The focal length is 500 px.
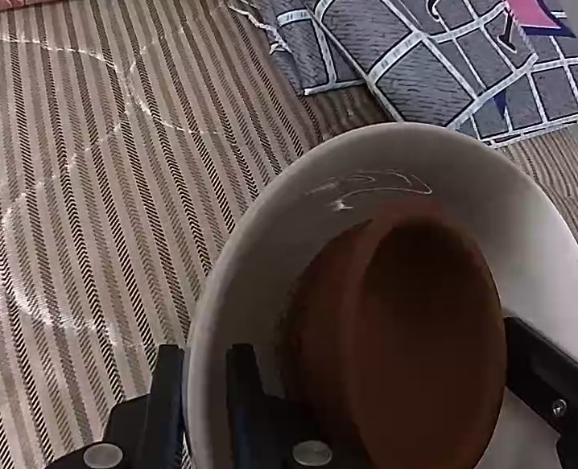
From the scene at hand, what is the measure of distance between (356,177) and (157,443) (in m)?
0.08

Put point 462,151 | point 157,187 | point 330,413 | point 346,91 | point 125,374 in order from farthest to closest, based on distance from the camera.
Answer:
1. point 346,91
2. point 157,187
3. point 125,374
4. point 462,151
5. point 330,413

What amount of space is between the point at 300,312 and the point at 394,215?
0.03 m

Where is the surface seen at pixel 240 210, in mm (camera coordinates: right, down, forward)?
(-21, -11, 216)

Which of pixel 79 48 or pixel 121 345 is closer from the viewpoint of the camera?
pixel 121 345

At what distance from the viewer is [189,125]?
0.743ft

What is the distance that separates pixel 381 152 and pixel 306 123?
0.13 m

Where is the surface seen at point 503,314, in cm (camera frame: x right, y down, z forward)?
(7.0, 2.5, 14.7)

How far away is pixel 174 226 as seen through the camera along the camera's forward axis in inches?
7.91

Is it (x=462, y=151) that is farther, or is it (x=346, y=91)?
(x=346, y=91)

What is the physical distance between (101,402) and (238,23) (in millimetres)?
215

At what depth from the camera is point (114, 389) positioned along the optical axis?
0.548 ft

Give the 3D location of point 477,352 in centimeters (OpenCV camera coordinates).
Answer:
(5.4, 3.2, 12.9)

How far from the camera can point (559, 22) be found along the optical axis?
1.082 ft

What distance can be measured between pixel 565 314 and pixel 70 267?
175 millimetres

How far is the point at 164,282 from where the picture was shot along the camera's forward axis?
7.47 inches

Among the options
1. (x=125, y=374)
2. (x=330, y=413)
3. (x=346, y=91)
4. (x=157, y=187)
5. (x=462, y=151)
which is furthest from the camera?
(x=346, y=91)

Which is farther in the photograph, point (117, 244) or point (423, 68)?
point (423, 68)

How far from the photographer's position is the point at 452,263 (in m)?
0.13

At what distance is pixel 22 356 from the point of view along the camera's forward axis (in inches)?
6.25

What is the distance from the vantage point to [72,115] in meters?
0.21

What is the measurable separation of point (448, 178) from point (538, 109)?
240mm

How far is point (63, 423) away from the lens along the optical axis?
0.507ft
